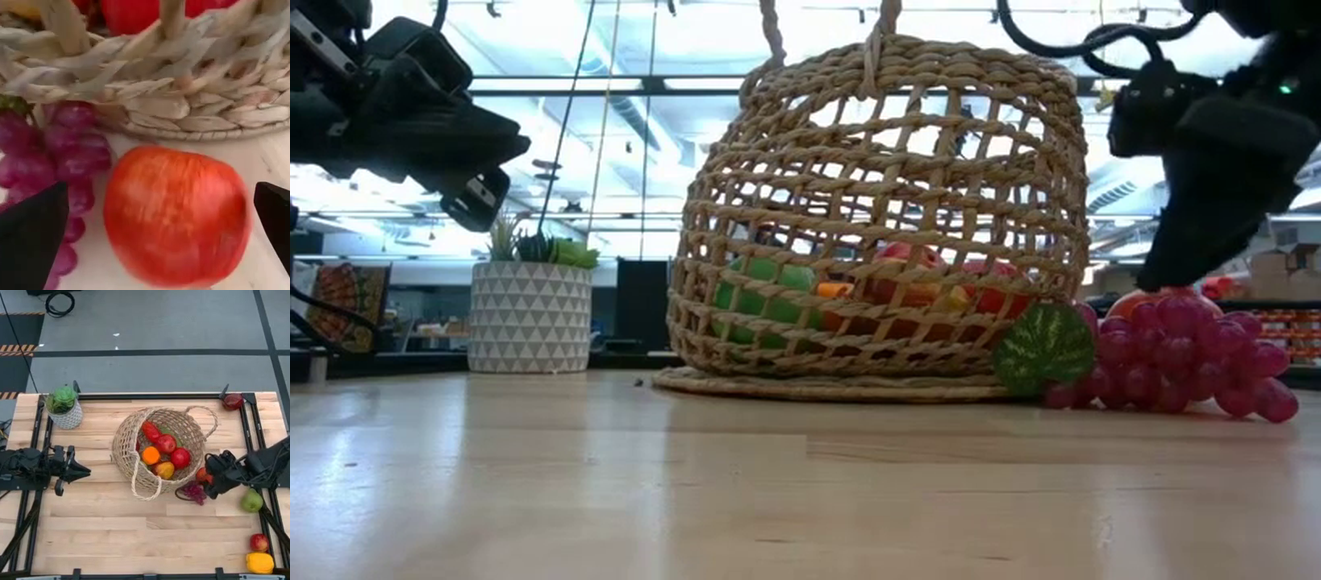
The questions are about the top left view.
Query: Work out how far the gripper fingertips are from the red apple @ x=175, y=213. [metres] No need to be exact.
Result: 0.01m
